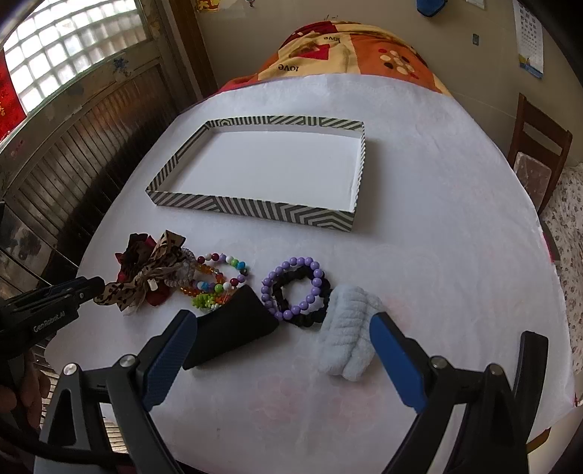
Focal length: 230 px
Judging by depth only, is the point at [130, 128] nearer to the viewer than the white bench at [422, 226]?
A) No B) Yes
A
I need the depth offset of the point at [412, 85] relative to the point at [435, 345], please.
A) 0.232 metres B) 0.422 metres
A
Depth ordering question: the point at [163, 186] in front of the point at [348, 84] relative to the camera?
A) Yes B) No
A
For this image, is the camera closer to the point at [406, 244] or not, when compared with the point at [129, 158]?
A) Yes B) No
A
